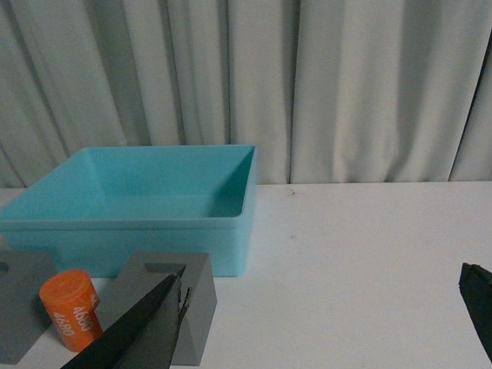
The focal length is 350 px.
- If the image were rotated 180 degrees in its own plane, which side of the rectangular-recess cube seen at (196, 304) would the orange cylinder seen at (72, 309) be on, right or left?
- Right.
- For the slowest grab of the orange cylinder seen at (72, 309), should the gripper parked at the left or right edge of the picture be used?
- Right.
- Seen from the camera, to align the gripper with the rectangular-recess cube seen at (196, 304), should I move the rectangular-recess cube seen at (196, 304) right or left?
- Right.
